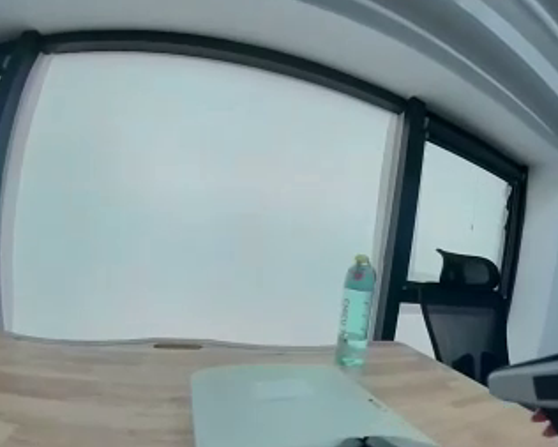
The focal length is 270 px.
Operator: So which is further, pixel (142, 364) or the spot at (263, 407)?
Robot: pixel (142, 364)
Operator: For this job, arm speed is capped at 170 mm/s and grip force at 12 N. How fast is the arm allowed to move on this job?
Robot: The arm may move at up to 170 mm/s.
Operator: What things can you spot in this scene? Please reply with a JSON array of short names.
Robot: ["clear bottle", "wooden table", "pale flat object with rounded corners", "black office chair", "large windows with dark frames", "grey object at the right edge"]
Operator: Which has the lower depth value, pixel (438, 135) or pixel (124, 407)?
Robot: pixel (124, 407)
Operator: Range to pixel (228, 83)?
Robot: around 108 cm
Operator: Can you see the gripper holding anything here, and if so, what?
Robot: Nothing that can be seen
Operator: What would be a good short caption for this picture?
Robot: Bottle on a wooden table by bright windows
